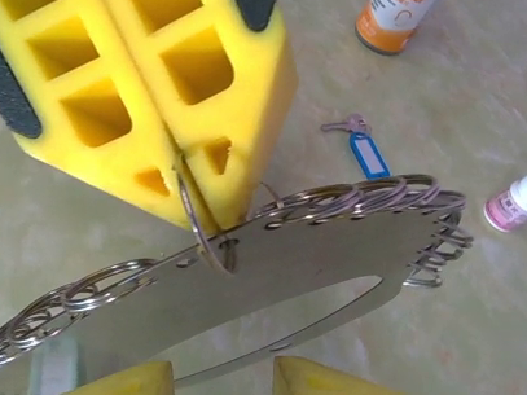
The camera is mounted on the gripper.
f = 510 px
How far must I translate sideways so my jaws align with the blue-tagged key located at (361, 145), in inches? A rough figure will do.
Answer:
right by 4
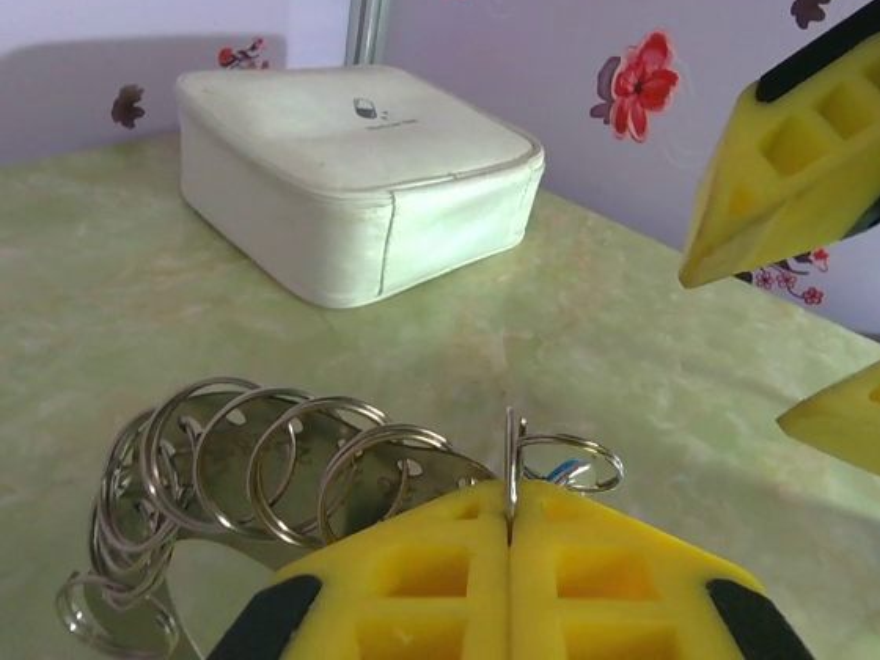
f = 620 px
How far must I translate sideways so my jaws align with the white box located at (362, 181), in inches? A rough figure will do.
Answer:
left by 4
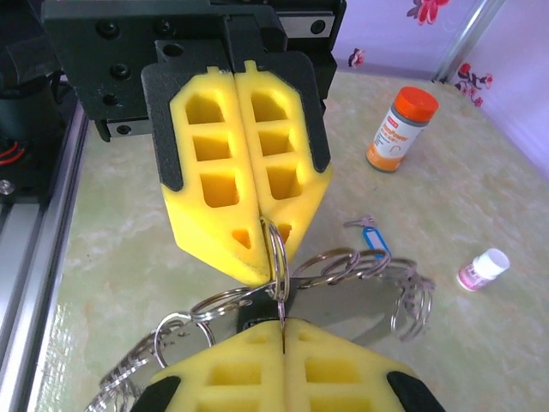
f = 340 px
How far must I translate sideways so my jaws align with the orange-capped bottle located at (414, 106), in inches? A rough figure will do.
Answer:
right by 6
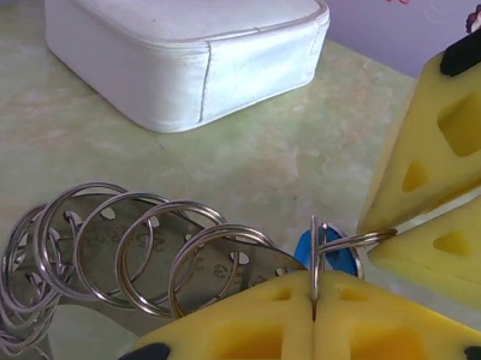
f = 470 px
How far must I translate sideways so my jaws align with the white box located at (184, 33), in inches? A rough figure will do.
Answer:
left by 4
